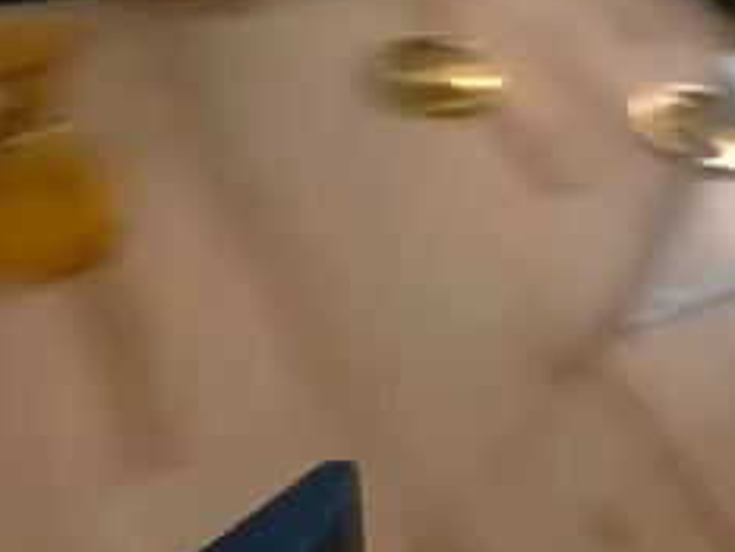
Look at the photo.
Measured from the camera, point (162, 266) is 440 mm away.
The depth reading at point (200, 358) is 409 mm.
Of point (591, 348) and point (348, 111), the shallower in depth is point (591, 348).
